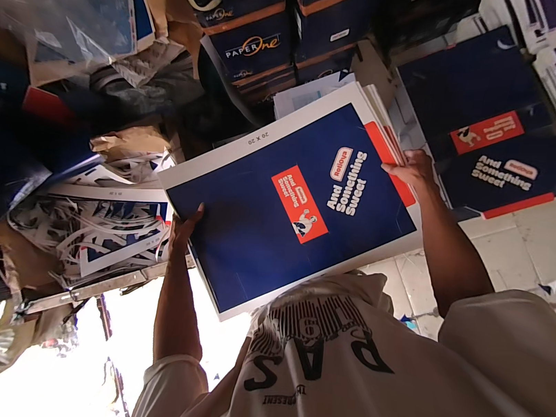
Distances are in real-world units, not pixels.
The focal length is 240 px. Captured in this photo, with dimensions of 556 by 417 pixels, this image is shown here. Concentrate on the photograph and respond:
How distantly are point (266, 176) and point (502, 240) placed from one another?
4.299 ft

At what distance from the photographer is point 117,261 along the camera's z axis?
1.05 meters

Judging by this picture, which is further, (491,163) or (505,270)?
(505,270)

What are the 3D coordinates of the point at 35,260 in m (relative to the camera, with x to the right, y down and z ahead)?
(-1.026, 0.218, 1.035)

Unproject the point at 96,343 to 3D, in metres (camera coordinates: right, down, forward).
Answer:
(-1.171, 0.873, 1.580)

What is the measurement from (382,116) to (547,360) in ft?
1.87

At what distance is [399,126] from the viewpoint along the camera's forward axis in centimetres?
99.3

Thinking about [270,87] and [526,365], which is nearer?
[526,365]

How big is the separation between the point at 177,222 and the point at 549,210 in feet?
5.56

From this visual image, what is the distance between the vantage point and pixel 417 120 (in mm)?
843

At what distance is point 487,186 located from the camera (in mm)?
793

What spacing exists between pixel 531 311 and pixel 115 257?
1258mm

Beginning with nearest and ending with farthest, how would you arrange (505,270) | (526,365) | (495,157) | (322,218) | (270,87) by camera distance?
1. (526,365)
2. (322,218)
3. (495,157)
4. (270,87)
5. (505,270)

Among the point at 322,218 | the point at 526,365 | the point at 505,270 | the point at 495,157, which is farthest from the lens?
the point at 505,270

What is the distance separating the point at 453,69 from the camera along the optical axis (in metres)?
0.87

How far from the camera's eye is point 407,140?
978 mm

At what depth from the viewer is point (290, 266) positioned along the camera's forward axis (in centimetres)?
66.0

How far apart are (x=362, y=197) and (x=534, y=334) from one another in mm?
429

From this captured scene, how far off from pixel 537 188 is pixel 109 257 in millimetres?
1582

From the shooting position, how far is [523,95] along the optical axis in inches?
31.77

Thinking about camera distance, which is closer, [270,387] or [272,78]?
[270,387]

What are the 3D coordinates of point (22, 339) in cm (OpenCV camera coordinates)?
(-155.6, 79.7, 149.3)

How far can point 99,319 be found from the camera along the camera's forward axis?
62.09 inches
